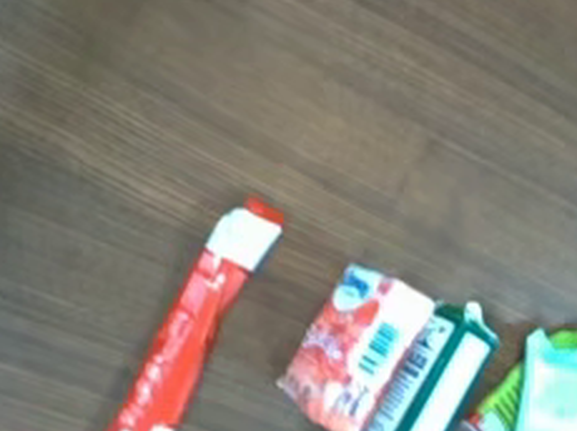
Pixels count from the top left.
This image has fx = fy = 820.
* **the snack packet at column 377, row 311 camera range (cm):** 37.1
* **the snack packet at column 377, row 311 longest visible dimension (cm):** 7.3
